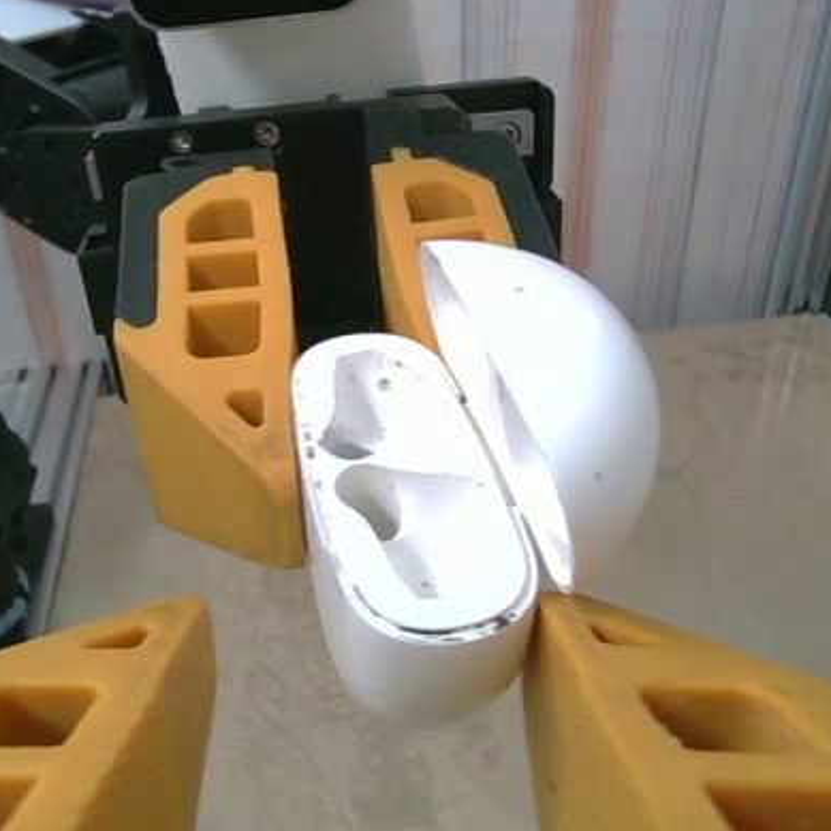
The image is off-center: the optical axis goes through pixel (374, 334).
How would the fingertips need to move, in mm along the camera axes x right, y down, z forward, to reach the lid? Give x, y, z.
(16, -30, -12)
